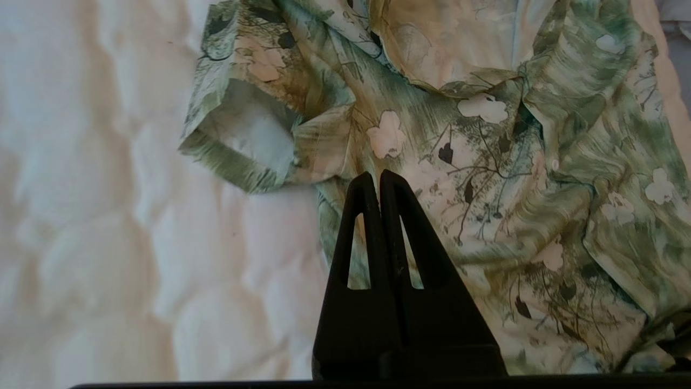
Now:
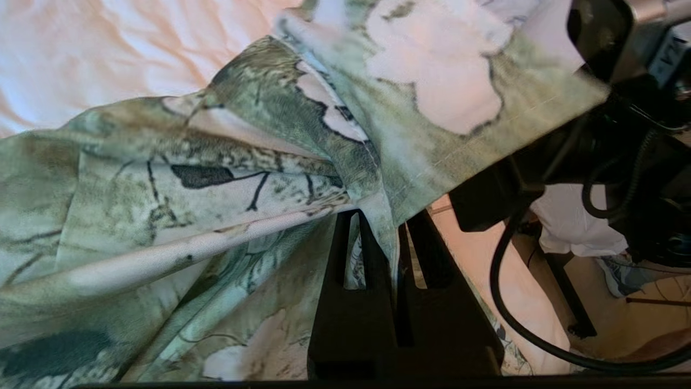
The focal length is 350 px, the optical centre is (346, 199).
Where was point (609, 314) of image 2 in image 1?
out of view
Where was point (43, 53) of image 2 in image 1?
out of view
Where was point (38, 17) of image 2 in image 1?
out of view
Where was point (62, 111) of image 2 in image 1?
out of view
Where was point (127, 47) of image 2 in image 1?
out of view
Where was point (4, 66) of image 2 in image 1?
out of view
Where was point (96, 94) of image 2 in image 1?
out of view
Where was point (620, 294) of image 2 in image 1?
out of view
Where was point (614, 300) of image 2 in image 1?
out of view
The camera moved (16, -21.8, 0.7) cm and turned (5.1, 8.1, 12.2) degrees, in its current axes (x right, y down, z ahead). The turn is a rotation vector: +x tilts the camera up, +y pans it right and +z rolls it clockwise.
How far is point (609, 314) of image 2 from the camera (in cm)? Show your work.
In image 1: out of view, so can't triangulate
Estimated depth ≈ 152.0 cm
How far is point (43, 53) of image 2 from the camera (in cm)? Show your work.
In image 1: out of view, so can't triangulate
Estimated depth ≈ 38.2 cm
